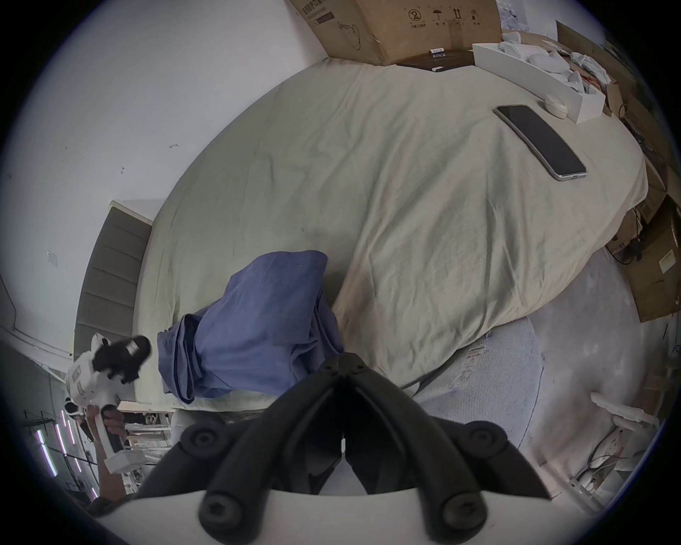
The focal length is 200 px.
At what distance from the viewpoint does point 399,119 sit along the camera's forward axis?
0.799ft

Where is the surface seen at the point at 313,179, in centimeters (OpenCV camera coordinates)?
(-4.0, -13.6, 27.2)

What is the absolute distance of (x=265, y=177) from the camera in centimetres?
33.3

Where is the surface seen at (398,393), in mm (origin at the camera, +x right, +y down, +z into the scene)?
(23, 48, 68)

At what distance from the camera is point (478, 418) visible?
0.330ft

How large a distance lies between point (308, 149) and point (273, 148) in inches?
4.76

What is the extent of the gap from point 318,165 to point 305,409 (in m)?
0.30

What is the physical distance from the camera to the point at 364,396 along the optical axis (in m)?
0.07

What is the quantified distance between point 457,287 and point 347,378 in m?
0.13

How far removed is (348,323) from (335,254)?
75mm

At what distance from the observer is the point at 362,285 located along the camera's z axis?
0.19m

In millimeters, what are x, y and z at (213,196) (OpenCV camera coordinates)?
(-326, -197, 429)

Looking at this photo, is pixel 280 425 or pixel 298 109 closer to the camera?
pixel 280 425

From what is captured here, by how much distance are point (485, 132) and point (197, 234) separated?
0.60 metres

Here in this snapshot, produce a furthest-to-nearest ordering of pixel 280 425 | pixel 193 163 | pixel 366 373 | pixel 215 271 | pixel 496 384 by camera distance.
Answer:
pixel 193 163
pixel 215 271
pixel 496 384
pixel 366 373
pixel 280 425

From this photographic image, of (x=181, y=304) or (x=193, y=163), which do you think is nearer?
(x=181, y=304)

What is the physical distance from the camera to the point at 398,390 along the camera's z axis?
0.233 feet

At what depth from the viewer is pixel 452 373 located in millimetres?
140

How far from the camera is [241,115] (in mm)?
710

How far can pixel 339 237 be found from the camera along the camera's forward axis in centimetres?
22.1

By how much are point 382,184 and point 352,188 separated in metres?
0.04

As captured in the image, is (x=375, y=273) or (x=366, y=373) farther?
(x=375, y=273)

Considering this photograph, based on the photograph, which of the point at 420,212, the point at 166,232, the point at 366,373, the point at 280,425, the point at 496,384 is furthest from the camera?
the point at 166,232
